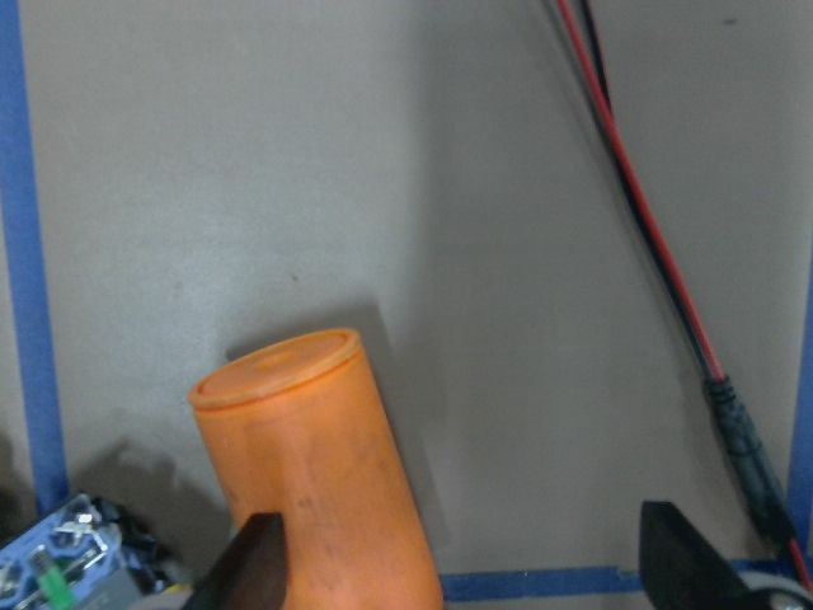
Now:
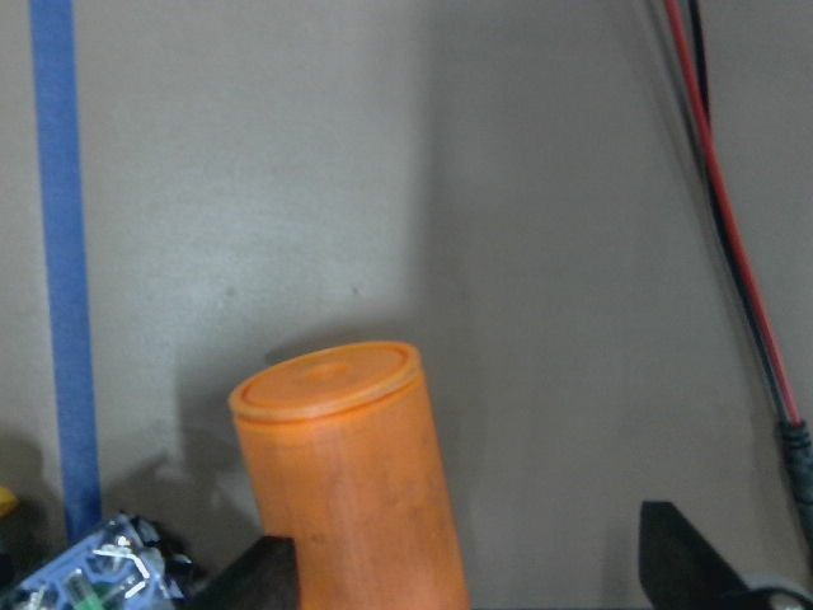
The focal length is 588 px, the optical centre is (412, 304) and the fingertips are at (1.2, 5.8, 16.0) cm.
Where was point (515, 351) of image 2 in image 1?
[450, 324]
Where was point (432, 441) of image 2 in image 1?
[379, 409]
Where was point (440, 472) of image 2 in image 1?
[390, 437]
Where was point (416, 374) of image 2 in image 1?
[357, 349]
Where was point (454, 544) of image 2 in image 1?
[411, 503]
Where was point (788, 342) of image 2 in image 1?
[705, 304]
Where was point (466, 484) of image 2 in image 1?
[421, 447]
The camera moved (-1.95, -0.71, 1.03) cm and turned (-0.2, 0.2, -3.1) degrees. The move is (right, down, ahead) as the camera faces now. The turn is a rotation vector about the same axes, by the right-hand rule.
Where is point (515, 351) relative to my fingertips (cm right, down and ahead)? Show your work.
Same point in image 1: (450, 324)
Lens distortion: small
Without the rotation = (450, 324) rotated by (0.2, -0.2, 3.1) degrees = (447, 324)
Shift in x = 447 − 515 = -68 px
Pixels from centre = 447 − 412 = 35 px
Depth = (focal length × move right − pixels from centre × move ahead) / shift = (588 × (-1.95) − 35 × 1.03) / (-68) = (-1146.6 − 36.05) / (-68) = -1182.65 / (-68) = 17.4 cm
Right of the camera = (x − centre x) × depth / focal length = (515 − 412) × 17.4 / 588 = 3.0 cm
Down from the camera = (y − centre y) × depth / focal length = (351 − 304) × 17.4 / 588 = 1.4 cm
From the fingertips = (right, down, depth) − fingertips = (3.0, 1.4, 17.4) − (1.2, 5.8, 16.0) = (1.8, -4.4, 1.4) cm
Between the fingers? no
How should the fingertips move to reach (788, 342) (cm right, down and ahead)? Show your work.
Same point in image 1: (705, 304)
Lens distortion: small
Without the rotation = (705, 304) rotated by (0.2, -0.2, 3.1) degrees = (702, 318)
Shift in x = 702 − 788 = -86 px
Pixels from centre = 702 − 412 = 290 px
Depth = (focal length × move right − pixels from centre × move ahead) / shift = (588 × (-1.95) − 290 × 1.03) / (-86) = (-1146.6 − 298.7) / (-86) = -1445.3 / (-86) = 16.8 cm
Right of the camera = (x − centre x) × depth / focal length = (788 − 412) × 16.8 / 588 = 10.7 cm
Down from the camera = (y − centre y) × depth / focal length = (342 − 304) × 16.8 / 588 = 1.1 cm
From the fingertips = (right, down, depth) − fingertips = (10.7, 1.1, 16.8) − (1.2, 5.8, 16.0) = (9.5, -4.7, 0.8) cm
Between the fingers? no
